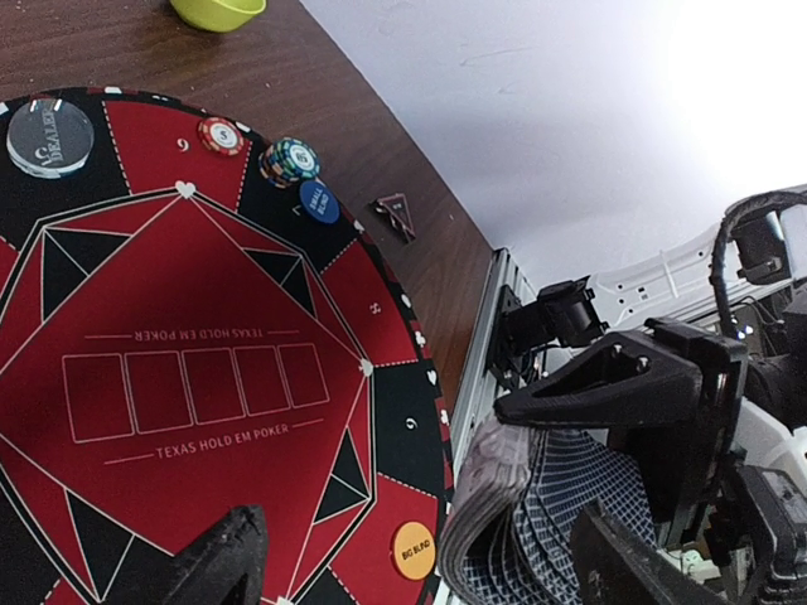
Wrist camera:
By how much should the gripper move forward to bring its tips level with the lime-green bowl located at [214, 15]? approximately 13.2 in
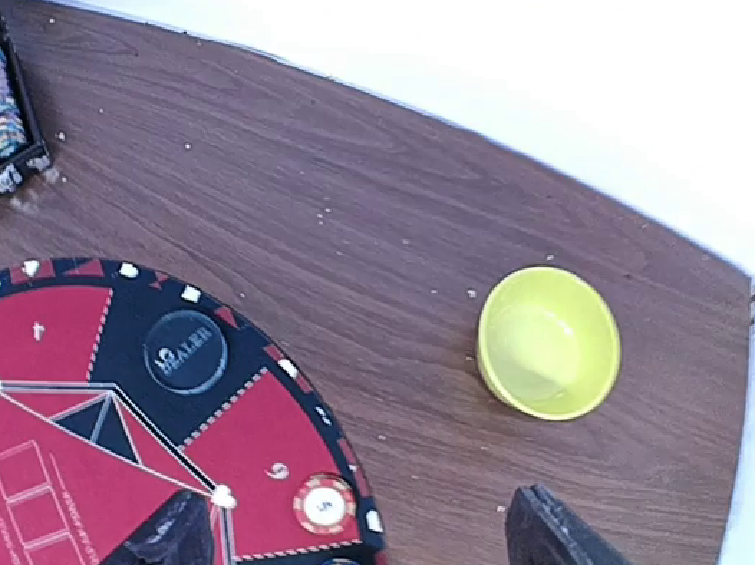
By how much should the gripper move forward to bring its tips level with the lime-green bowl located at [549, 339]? approximately 9.6 in
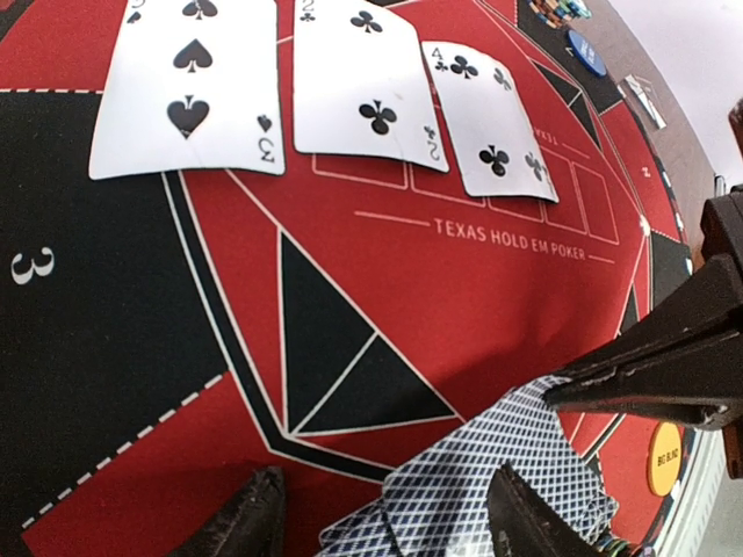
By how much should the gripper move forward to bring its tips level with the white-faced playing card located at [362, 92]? approximately 3.4 in
